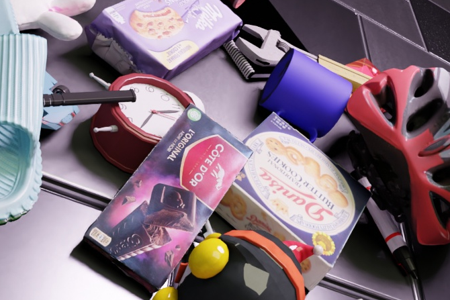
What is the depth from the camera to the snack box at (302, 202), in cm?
63.0
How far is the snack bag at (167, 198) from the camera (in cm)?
51.9
